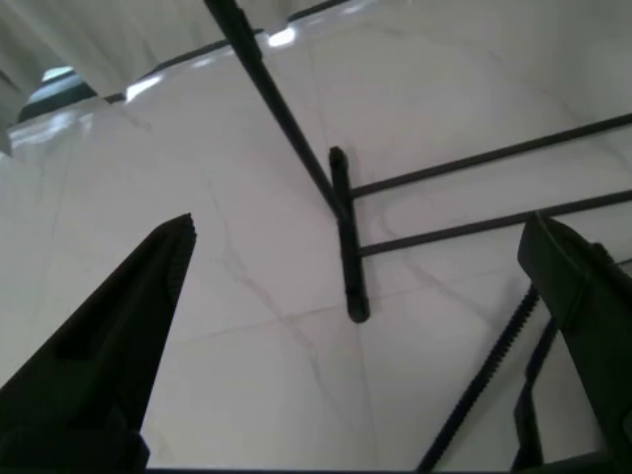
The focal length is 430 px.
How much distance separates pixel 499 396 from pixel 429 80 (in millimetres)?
728

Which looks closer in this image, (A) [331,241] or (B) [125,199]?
(A) [331,241]

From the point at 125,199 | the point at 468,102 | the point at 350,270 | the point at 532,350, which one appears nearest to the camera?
the point at 532,350

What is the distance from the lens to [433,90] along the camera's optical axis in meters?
1.016

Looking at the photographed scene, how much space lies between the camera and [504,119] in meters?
0.920

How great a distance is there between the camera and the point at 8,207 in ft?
4.304

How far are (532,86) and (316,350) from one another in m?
0.743

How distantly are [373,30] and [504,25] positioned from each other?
13.32 inches

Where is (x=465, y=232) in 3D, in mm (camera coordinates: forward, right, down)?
(828, 292, -9)

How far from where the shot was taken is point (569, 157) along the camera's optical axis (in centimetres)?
83.5

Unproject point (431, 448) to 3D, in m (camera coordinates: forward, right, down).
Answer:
(0.684, 0.187, 0.343)

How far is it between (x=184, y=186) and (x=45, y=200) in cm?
48.3

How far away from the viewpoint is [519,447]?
652 mm

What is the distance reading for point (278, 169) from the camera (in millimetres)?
1052

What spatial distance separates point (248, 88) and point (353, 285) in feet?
2.273

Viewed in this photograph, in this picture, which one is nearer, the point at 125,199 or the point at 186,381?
the point at 186,381

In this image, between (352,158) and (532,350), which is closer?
(532,350)

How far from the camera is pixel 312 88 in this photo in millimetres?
1141

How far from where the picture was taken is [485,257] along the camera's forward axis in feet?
2.617

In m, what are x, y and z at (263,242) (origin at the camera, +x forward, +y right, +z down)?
(0.970, -0.117, 0.014)

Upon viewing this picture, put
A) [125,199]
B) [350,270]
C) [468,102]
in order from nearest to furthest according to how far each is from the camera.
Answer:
[350,270] < [468,102] < [125,199]

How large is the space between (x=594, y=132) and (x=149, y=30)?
1.207 meters

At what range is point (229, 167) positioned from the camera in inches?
43.43
